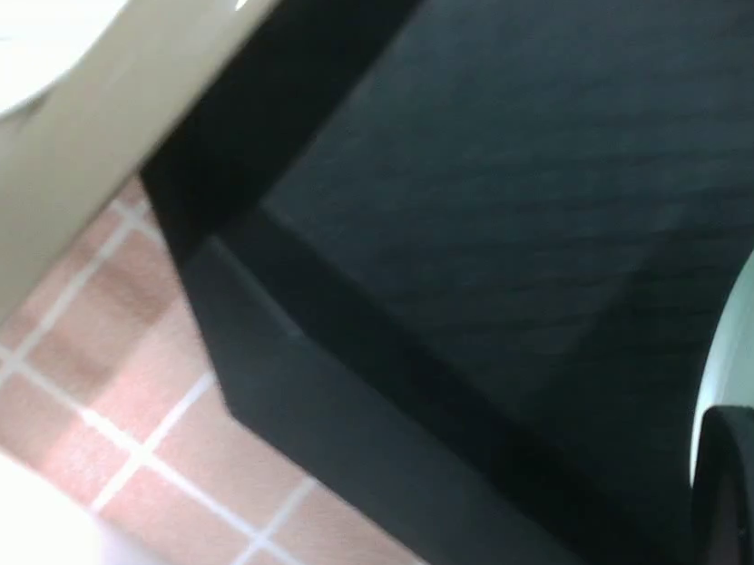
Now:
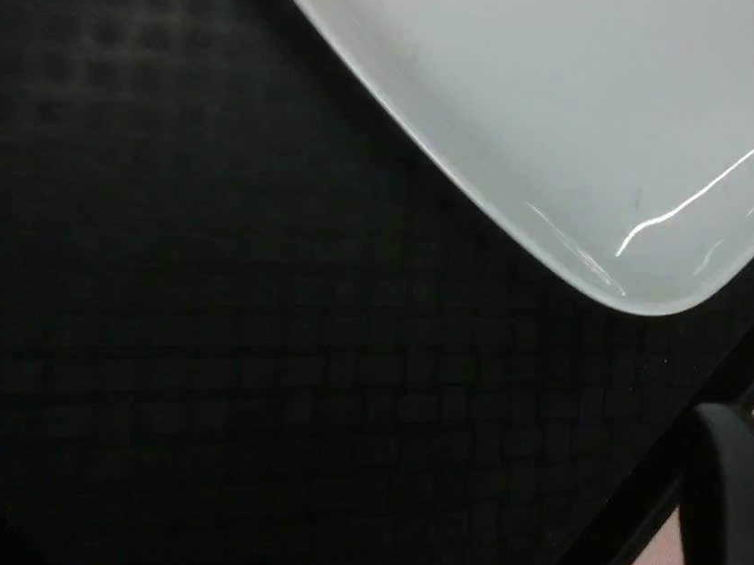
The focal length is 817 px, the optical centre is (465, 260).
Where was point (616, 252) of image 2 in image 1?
out of view
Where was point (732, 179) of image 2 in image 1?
out of view
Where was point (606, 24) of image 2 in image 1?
out of view
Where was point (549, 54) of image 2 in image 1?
out of view
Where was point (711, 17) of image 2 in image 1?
out of view
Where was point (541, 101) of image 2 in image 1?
out of view
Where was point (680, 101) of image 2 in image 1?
out of view
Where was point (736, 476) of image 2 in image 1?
on the gripper
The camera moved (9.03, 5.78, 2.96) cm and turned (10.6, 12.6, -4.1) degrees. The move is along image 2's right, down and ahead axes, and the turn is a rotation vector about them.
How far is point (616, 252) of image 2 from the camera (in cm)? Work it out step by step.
Same point in image 1: out of view, so can't triangulate
Depth ≈ 24.0 cm
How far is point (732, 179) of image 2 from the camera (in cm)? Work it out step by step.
Same point in image 1: out of view, so can't triangulate
Depth ≈ 25.7 cm
